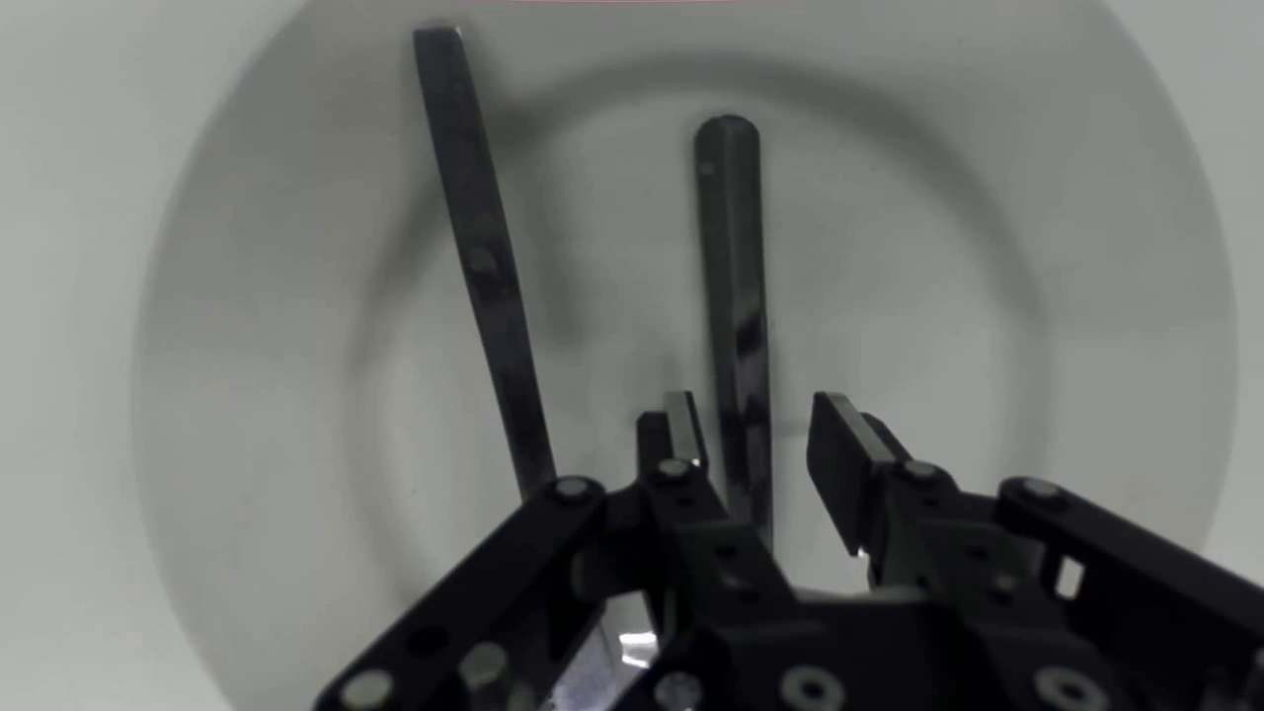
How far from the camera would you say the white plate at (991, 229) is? Approximately 6.9 inches.
